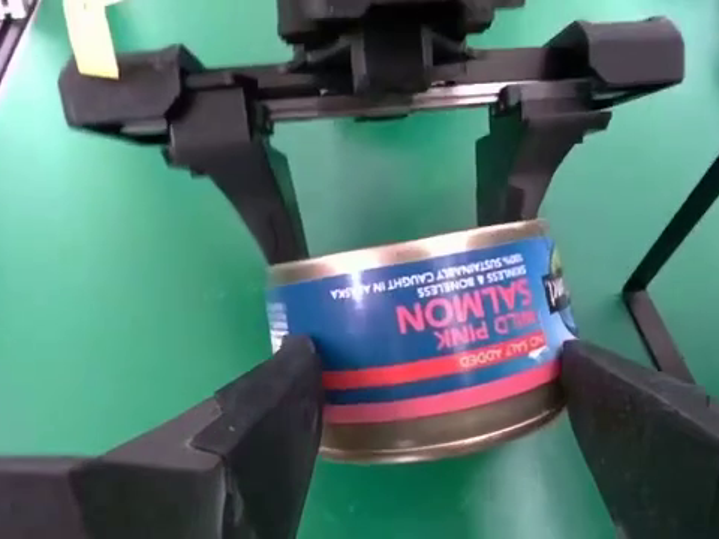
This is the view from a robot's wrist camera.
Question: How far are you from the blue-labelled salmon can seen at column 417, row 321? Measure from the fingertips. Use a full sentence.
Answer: From the fingertips, the distance to the blue-labelled salmon can seen at column 417, row 321 comes to 19mm.

